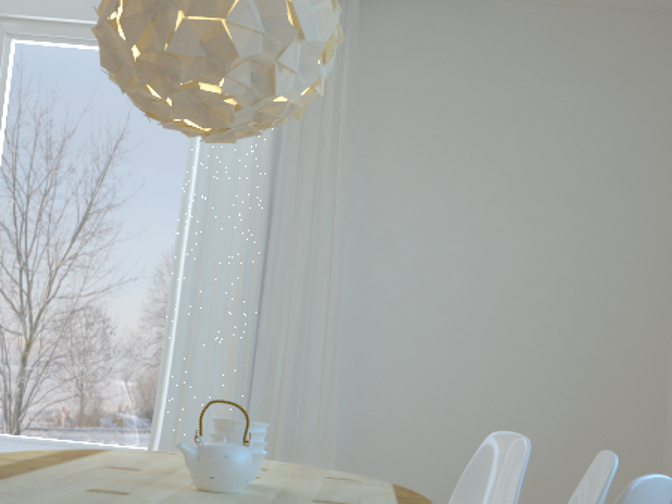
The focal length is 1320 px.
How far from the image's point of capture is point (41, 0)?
227 inches

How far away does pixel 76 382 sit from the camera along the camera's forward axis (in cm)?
570

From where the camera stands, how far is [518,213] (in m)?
5.64

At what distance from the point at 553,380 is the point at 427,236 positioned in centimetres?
81

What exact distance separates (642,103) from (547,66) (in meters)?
0.44

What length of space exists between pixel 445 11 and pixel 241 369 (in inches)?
70.0

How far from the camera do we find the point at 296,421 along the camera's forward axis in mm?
5496

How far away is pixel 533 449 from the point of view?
554 centimetres

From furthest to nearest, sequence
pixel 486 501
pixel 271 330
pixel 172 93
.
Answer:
pixel 271 330 → pixel 486 501 → pixel 172 93

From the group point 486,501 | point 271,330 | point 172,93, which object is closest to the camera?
point 172,93

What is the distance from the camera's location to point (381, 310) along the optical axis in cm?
561

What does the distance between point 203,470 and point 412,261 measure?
2729 mm

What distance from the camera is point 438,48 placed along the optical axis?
572 centimetres

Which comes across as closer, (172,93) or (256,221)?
(172,93)

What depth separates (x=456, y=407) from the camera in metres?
5.57

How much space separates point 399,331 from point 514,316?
490 mm

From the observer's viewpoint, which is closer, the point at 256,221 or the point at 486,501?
the point at 486,501

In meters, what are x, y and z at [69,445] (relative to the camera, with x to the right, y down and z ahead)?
(-1.14, 0.83, 5.66)

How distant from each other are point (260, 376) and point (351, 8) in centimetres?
162

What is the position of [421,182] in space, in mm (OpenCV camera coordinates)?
(367, -297, 5664)

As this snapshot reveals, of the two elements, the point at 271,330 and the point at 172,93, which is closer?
the point at 172,93

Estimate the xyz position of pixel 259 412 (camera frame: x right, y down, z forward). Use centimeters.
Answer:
(-32, 67, 550)

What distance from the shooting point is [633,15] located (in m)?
5.71
